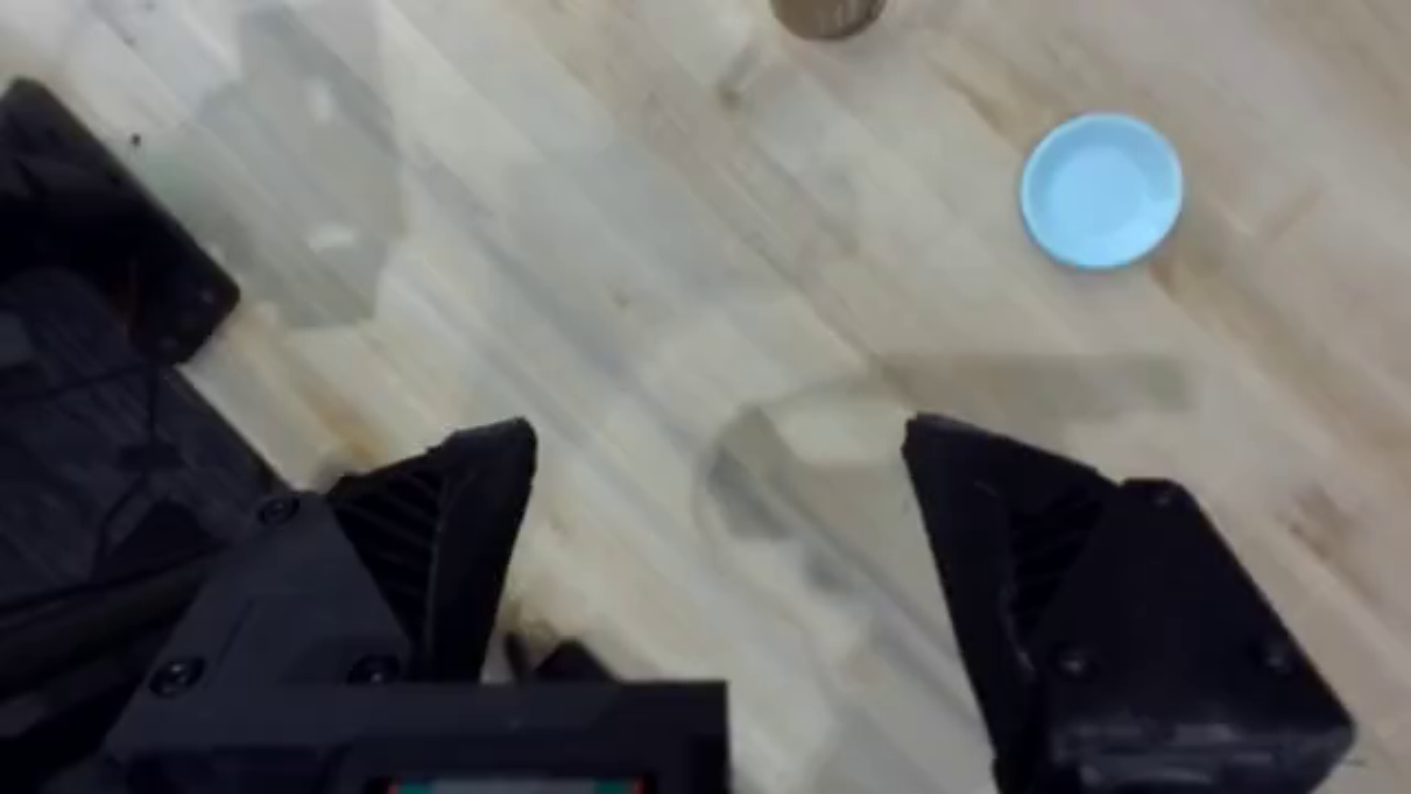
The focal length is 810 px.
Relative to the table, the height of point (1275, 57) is 0.000 meters.
